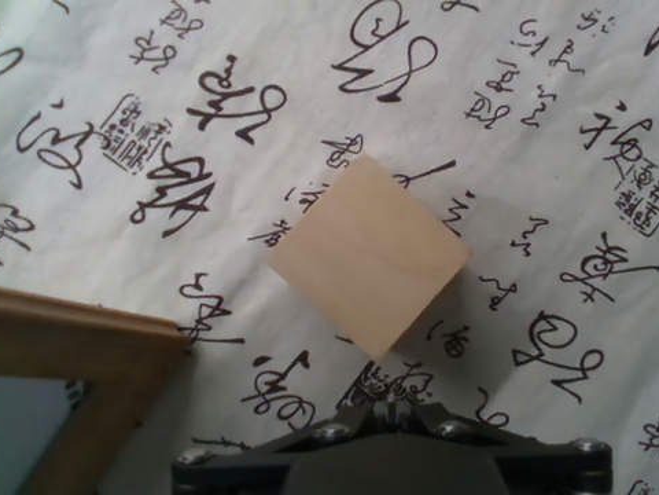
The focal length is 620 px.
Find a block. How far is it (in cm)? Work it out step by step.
Pixel: (370, 255)
Opposite edges: (313, 204), (425, 308)
Size in pixels = √((425 - 313)² + (308 - 204)²) = 153 px
Actual size ≈ 6.1 cm
Distance = focal length · actual size / size in pixels = 620 · 6.1 / 153 = 24.7 cm
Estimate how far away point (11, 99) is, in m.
0.30
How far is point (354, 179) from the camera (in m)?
0.25
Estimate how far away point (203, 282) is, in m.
0.30
